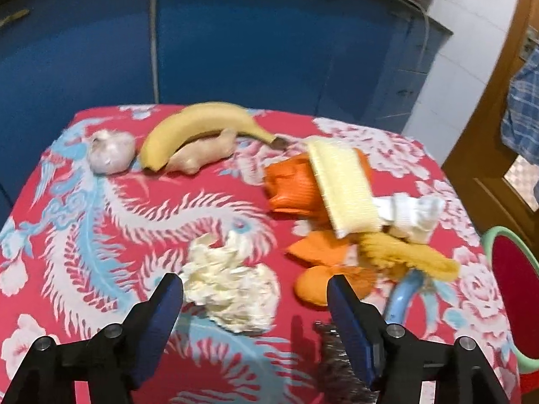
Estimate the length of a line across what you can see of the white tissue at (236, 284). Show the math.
Real span ≈ 6.6 cm
Endpoints: (189, 248), (275, 314)
Span in pixels = √((275 − 189)² + (314 − 248)²) = 108 px
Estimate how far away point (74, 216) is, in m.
0.20
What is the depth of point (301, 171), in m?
0.22
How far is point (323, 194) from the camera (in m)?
0.20
